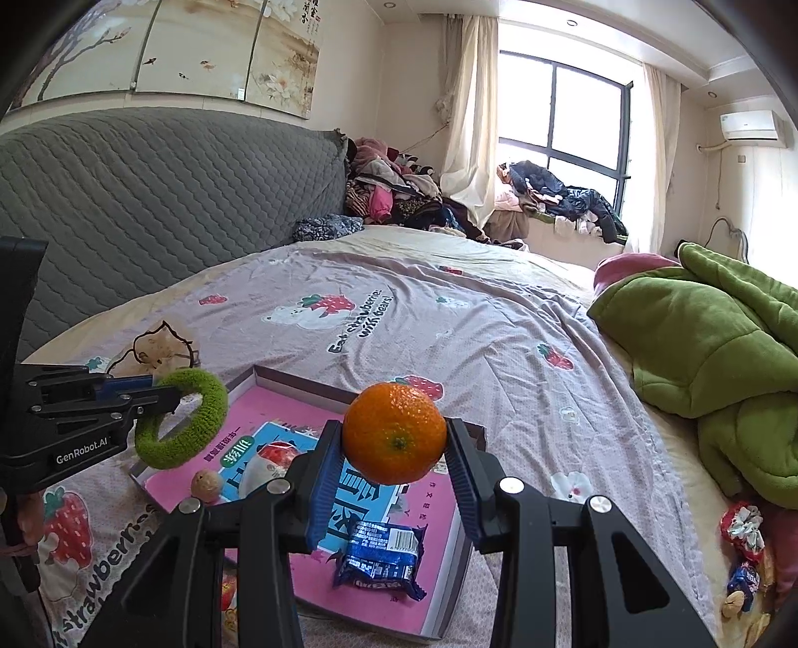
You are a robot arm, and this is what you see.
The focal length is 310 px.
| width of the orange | 3.8cm |
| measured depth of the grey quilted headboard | 68.3cm |
